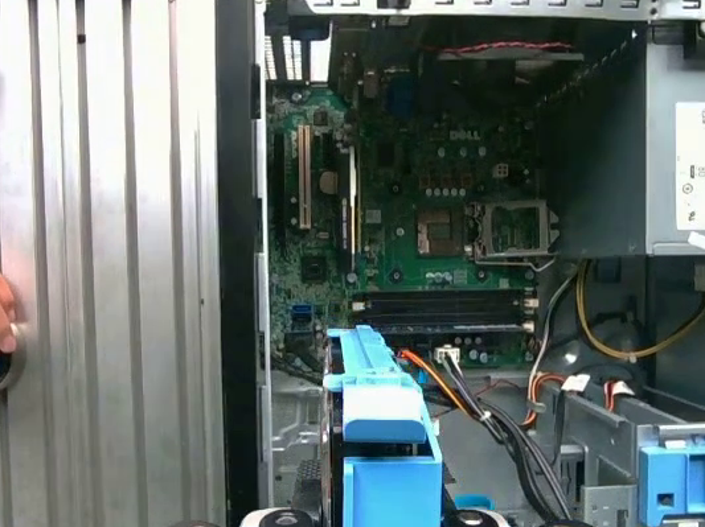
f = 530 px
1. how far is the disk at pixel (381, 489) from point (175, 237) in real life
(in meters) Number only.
0.395
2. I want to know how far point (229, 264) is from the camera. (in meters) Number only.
0.291
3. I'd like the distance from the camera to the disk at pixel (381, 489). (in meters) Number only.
0.108
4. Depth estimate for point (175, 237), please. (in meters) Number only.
0.461
